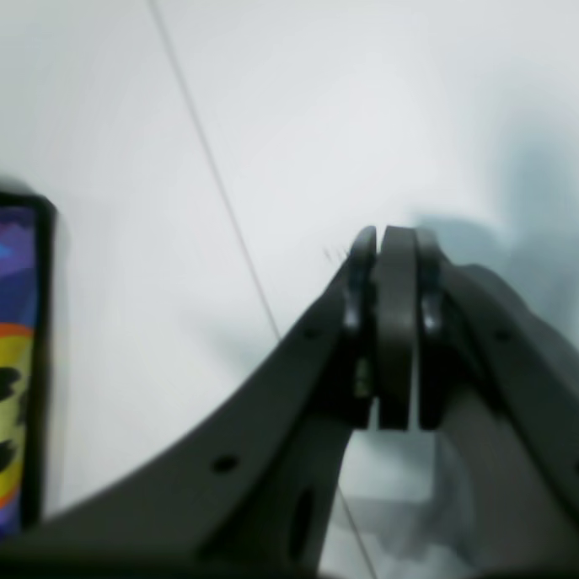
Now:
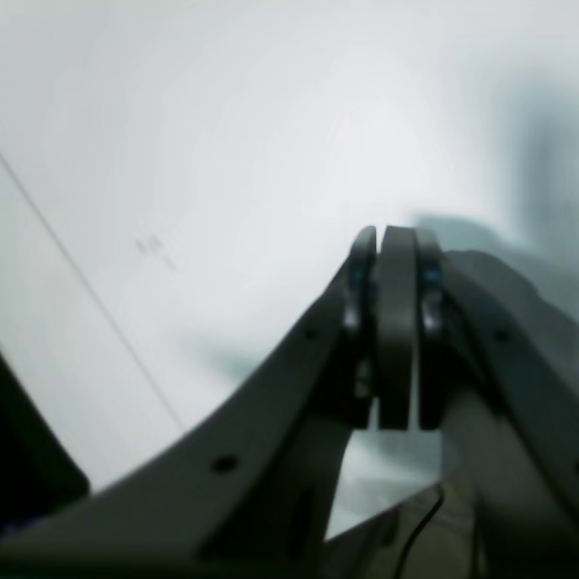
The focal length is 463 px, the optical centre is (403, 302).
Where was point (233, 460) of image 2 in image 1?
on the gripper
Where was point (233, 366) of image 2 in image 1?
hidden
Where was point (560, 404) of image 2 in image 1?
on the gripper
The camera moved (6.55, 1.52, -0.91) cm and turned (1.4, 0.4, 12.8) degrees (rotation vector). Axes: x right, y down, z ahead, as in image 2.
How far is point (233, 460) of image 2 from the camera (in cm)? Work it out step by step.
Match in image 1: it moves with the camera, so can't triangulate
Depth ≈ 6.0 cm
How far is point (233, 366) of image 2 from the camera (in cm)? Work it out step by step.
Match in image 1: hidden, so can't triangulate
Depth ≈ 17.0 cm
